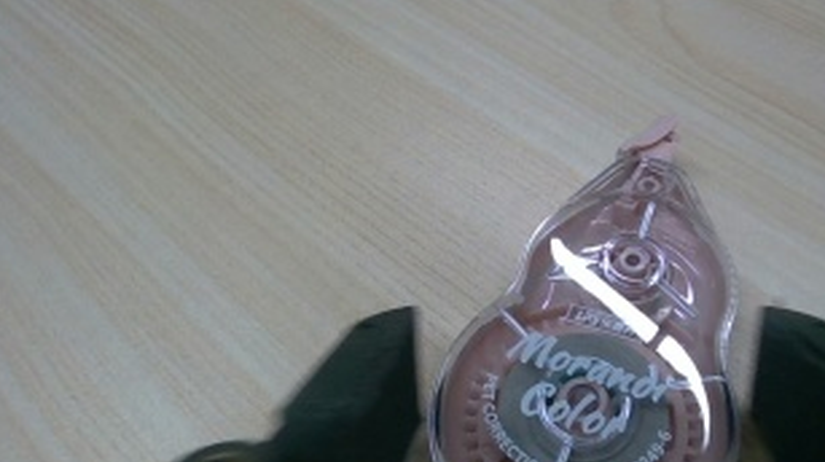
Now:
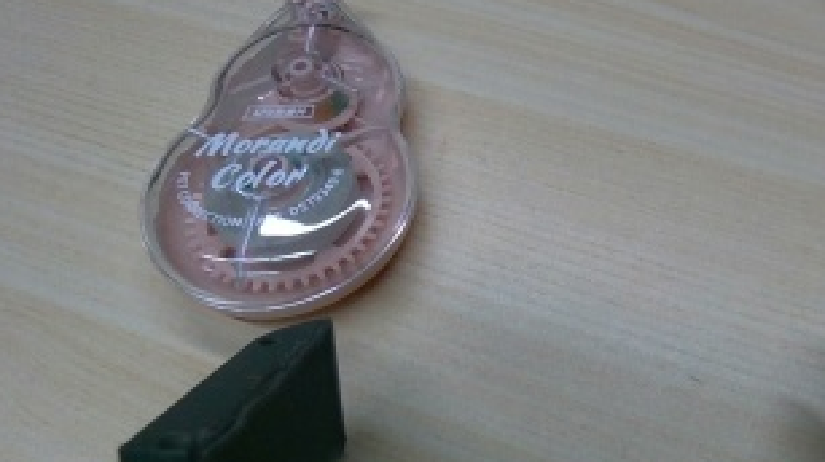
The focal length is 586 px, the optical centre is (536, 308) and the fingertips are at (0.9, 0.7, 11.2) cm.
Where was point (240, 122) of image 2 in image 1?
[559, 322]
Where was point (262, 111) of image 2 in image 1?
[585, 316]
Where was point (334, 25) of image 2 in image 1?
[670, 202]
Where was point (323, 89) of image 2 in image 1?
[655, 301]
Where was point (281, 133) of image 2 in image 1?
[604, 355]
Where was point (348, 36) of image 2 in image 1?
[681, 217]
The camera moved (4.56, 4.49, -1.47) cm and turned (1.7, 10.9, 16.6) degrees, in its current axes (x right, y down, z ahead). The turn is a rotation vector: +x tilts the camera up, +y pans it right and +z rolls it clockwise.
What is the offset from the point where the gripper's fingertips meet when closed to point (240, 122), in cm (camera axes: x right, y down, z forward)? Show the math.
Same point in image 1: (559, 322)
Lens distortion: small
Corrected for the turn = (559, 322) rotated by (-1.7, -10.9, -16.6) degrees = (454, 348)
Parallax in y = 348 − 122 = 226 px
Pixels from centre = 348 − 308 = 40 px
Depth = (focal length × move down − pixels from centre × move ahead) / parallax = (586 × 4.49 − 40 × (-1.47)) / 226 = (2631.14 − (-58.8)) / 226 = 2689.94 / 226 = 11.9 cm
Right of the camera = (x − centre x) × depth / focal length = (240 − 536) × 11.9 / 586 = -6.0 cm
Down from the camera = (y − centre y) × depth / focal length = (122 − 308) × 11.9 / 586 = -3.8 cm
Offset = (right, down, depth) − fingertips = (-6.0, -3.8, 11.9) − (0.9, 0.7, 11.2) = (-6.9, -4.5, 0.7) cm
Between the fingers? no
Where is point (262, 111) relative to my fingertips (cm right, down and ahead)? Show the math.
Same point in image 1: (585, 316)
Lens distortion: small
Corrected for the turn = (585, 316) rotated by (-1.7, -10.9, -16.6) degrees = (477, 335)
Parallax in y = 335 − 111 = 224 px
Pixels from centre = 335 − 308 = 27 px
Depth = (focal length × move down − pixels from centre × move ahead) / parallax = (586 × 4.49 − 27 × (-1.47)) / 224 = (2631.14 − (-39.69)) / 224 = 2670.83 / 224 = 11.9 cm
Right of the camera = (x − centre x) × depth / focal length = (262 − 536) × 11.9 / 586 = -5.6 cm
Down from the camera = (y − centre y) × depth / focal length = (111 − 308) × 11.9 / 586 = -4.0 cm
Offset = (right, down, depth) − fingertips = (-5.6, -4.0, 11.9) − (0.9, 0.7, 11.2) = (-6.5, -4.7, 0.7) cm
Between the fingers? no
